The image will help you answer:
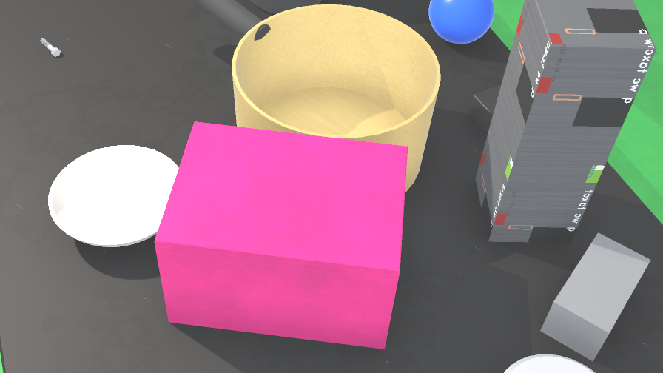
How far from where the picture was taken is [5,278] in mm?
601

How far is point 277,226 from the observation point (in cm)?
52.5

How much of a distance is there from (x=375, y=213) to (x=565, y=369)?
166mm

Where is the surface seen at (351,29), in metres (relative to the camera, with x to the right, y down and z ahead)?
(0.018, -0.142, 0.716)

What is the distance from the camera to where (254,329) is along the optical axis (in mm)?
576

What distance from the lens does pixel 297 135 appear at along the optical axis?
58.4 cm

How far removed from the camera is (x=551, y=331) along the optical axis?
0.587 m

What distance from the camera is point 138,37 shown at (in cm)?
80.8

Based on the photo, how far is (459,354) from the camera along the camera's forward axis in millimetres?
578

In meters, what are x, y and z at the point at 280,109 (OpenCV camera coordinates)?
(-0.047, -0.072, 0.739)

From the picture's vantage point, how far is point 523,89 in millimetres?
559

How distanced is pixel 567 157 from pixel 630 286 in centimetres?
10.5

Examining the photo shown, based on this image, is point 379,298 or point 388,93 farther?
point 388,93

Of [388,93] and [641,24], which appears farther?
[388,93]

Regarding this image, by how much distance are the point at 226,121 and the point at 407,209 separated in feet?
0.620

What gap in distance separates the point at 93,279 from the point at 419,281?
25.2 centimetres

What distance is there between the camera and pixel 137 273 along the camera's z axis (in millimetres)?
611

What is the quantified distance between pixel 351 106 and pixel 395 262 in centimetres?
26.9

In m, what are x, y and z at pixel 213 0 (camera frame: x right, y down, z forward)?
(-0.102, -0.161, 0.687)

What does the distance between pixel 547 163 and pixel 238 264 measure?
9.41 inches

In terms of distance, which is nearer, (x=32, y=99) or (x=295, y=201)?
(x=295, y=201)
